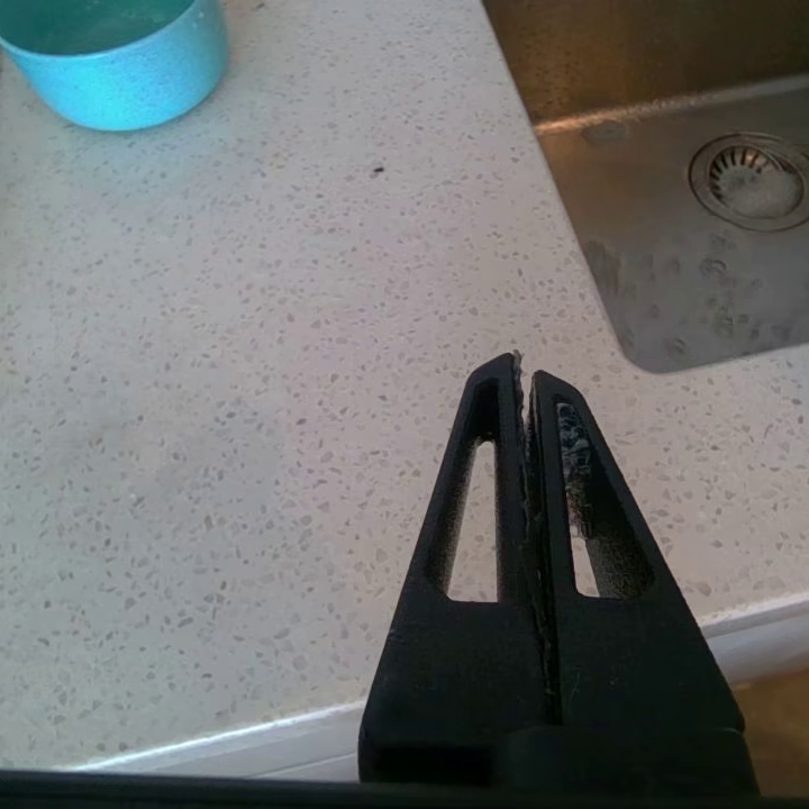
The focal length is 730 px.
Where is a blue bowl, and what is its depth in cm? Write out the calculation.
Position in the image: (117, 57)
Edge pixels: (18, 65), (225, 65)
Apparent size = 225 − 18 = 207 px
Physical size ≈ 9.8 cm
Depth = focal length × physical size ÷ apparent size = 730 × 9.8 ÷ 207 = 34.6 cm
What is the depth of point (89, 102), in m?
0.360
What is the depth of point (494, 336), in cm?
32.0
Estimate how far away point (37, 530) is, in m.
0.286
